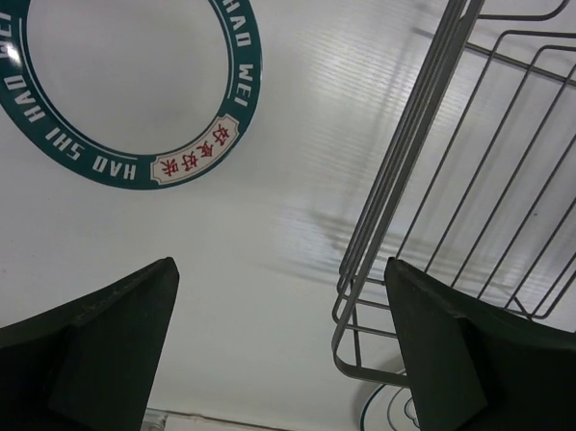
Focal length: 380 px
For this image, is the camera closer to the spot at (36, 94) or not, when compared with the spot at (415, 378)?
A) No B) Yes
A
I need the actual distance from the spot at (415, 378) to the spot at (262, 289), not the on-screen one.
A) 245 mm B) 150 mm
A
Between the spot at (127, 173) and the spot at (262, 289), which is further from where the shot was taken?
A) the spot at (262, 289) B) the spot at (127, 173)
A
Between the spot at (36, 94) and the spot at (201, 269), what's the distance?
A) 95 mm B) 180 mm
B
